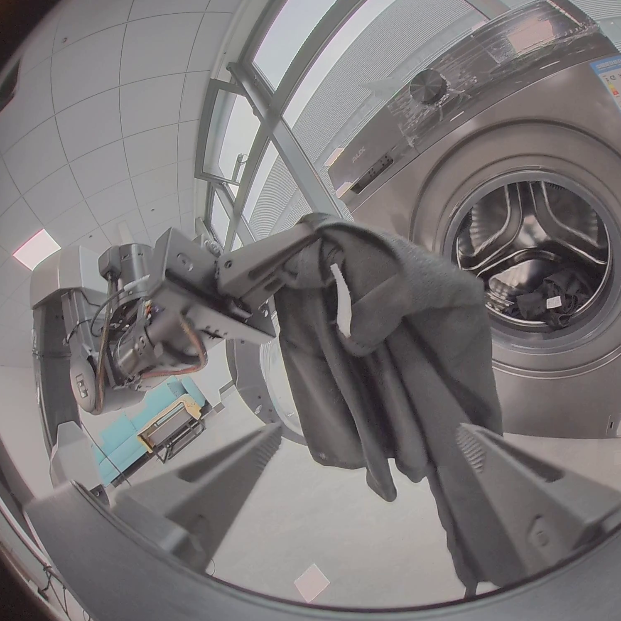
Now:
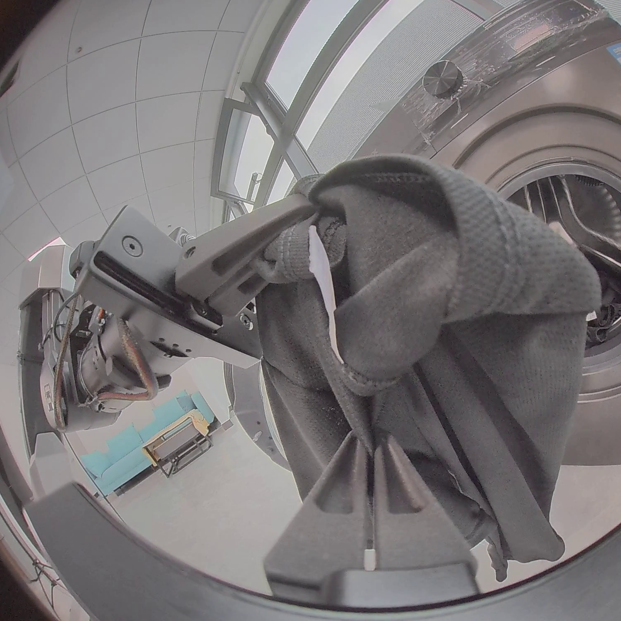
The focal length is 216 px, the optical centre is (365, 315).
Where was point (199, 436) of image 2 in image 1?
[191, 420]
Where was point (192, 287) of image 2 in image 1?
[232, 289]
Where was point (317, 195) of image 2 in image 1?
[321, 230]
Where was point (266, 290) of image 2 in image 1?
[283, 290]
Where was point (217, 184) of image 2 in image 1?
[201, 165]
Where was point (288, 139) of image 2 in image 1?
[275, 120]
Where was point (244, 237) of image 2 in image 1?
[275, 256]
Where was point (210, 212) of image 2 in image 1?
[194, 193]
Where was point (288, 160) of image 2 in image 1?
[274, 141]
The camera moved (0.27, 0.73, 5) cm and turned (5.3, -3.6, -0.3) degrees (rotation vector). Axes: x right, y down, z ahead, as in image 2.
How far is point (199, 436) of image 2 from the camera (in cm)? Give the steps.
Match in image 1: (191, 420)
Lens distortion: too large to triangulate
Depth by eye ≈ 192.1 cm
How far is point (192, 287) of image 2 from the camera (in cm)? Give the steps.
Match in image 1: (232, 289)
Lens distortion: too large to triangulate
Depth by eye ≈ 8.0 cm
